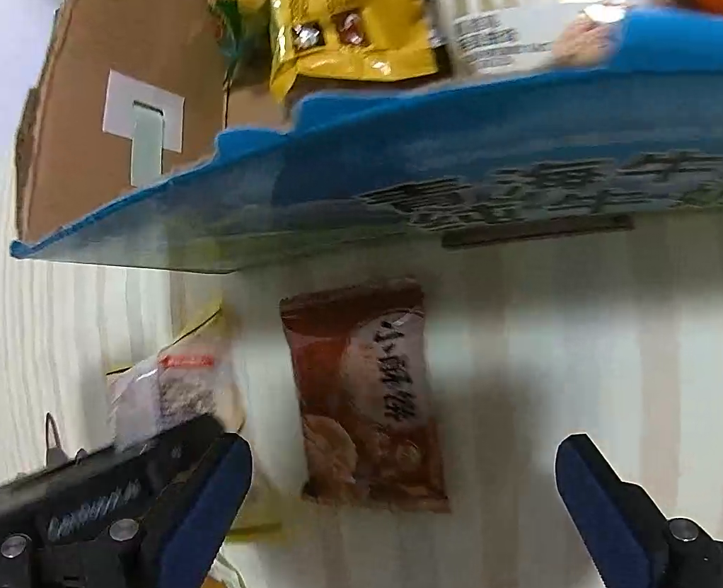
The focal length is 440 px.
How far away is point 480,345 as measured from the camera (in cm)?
16.1

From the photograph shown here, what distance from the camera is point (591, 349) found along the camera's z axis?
0.474ft

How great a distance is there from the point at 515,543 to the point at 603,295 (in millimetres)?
107

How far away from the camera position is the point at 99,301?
244 millimetres

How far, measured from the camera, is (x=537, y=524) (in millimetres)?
148

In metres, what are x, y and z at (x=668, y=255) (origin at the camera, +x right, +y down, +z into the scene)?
(0.114, -0.016, 0.134)

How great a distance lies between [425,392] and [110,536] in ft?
0.41

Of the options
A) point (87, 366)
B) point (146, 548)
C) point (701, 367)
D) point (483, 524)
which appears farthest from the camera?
point (87, 366)

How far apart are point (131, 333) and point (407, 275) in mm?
165

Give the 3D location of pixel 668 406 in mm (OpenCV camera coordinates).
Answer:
(115, 41, 131)

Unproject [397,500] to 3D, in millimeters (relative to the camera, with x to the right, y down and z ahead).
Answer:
(14, 87, 171)

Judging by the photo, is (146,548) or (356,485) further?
(356,485)

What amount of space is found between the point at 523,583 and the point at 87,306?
29.6 centimetres

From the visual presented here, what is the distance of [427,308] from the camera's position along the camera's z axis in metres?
0.17

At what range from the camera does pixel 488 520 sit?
0.509 ft

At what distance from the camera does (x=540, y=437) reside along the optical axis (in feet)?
0.49

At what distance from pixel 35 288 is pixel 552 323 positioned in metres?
0.37

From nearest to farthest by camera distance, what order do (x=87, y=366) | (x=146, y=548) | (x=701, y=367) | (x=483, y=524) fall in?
(x=146, y=548) < (x=701, y=367) < (x=483, y=524) < (x=87, y=366)

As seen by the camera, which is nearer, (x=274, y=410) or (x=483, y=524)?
(x=483, y=524)

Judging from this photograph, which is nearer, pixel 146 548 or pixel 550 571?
pixel 146 548

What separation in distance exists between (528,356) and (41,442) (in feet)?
1.25

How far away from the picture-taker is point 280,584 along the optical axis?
19.3 centimetres

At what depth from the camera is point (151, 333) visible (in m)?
0.22
